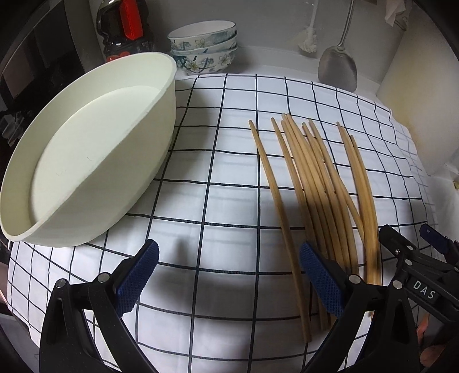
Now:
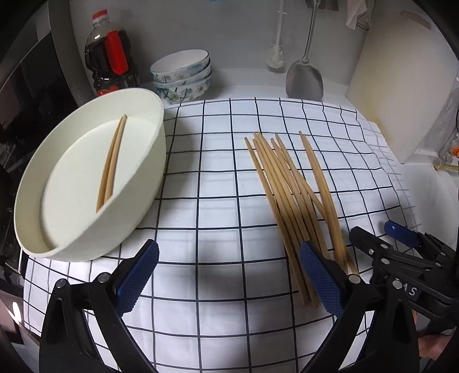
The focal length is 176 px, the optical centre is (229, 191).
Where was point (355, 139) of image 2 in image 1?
[388, 140]
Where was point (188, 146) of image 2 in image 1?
[203, 120]
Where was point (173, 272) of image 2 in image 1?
[168, 275]
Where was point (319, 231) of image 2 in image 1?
[351, 241]
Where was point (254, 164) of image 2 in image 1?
[282, 150]
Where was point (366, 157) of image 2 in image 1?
[398, 162]
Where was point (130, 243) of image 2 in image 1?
[119, 231]
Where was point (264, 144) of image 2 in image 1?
[295, 128]
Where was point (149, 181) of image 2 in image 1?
[145, 155]
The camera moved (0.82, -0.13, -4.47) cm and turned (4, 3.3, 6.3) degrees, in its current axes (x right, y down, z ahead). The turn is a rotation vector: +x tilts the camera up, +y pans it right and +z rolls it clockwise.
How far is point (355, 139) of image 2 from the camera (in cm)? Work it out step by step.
Same point in image 1: (388, 140)
Lens distortion: too large to triangulate
Depth ≈ 27.7 cm
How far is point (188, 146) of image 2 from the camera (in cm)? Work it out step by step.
Same point in image 1: (203, 120)
Lens distortion: too large to triangulate
Depth ≈ 24.9 cm
